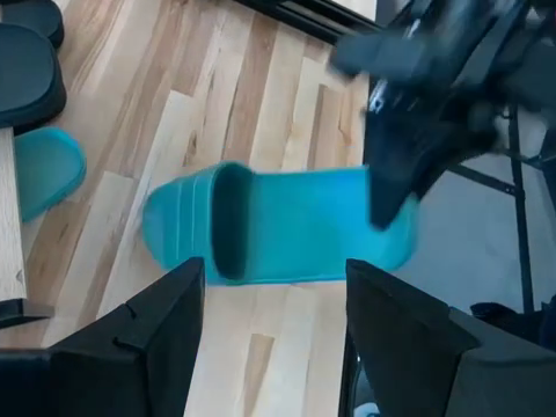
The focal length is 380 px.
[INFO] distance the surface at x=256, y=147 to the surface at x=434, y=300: 48.2 cm.
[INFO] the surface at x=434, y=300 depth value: 8.0 cm.
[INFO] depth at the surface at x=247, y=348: 45.7 cm.
